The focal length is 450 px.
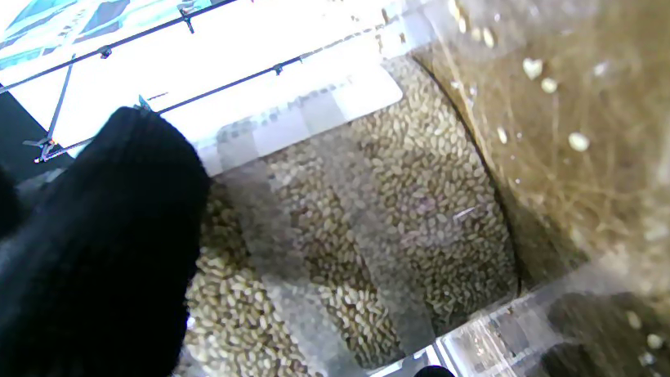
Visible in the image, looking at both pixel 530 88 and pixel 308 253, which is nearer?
pixel 530 88

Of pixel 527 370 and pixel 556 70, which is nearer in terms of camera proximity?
pixel 556 70

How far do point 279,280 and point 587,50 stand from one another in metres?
0.071

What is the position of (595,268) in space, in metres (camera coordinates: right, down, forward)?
(0.044, 0.013, 0.069)

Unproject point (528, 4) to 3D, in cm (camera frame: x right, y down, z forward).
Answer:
(2.6, -2.5, 6.0)

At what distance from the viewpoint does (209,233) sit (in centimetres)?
9.5

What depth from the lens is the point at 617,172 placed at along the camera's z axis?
0.053m

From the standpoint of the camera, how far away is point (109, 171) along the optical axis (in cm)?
7.5

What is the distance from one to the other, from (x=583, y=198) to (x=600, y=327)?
0.094 ft

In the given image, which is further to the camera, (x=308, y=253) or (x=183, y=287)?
(x=308, y=253)

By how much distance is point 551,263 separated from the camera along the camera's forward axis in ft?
0.281

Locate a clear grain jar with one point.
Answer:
[364,238]

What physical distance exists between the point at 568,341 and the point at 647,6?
78 mm

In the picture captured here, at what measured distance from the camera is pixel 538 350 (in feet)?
0.381

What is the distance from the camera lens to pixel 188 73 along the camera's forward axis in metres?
2.203

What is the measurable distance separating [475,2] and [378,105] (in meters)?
0.034

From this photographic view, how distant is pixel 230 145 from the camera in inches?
4.17

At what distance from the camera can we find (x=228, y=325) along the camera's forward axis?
0.096 meters
